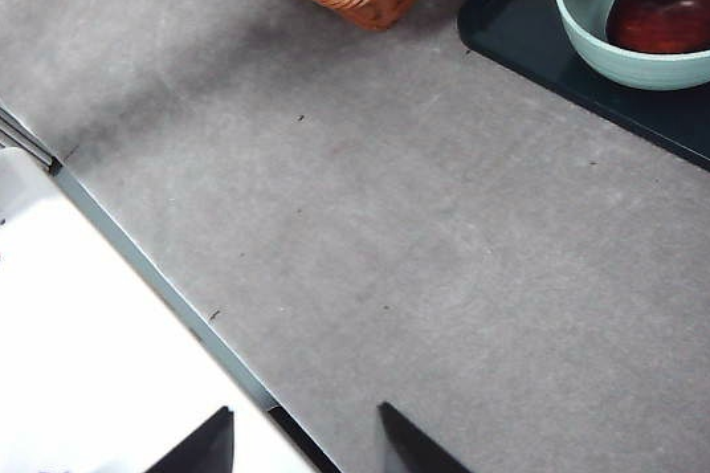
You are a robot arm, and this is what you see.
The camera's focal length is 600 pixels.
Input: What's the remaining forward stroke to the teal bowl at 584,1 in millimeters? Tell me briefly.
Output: Still 285 mm.
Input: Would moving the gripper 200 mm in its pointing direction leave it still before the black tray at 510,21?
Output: Yep.
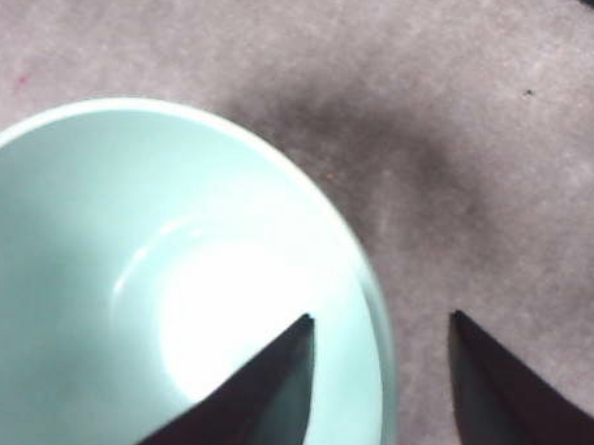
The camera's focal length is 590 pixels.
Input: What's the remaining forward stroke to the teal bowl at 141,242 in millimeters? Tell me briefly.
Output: Still 47 mm.
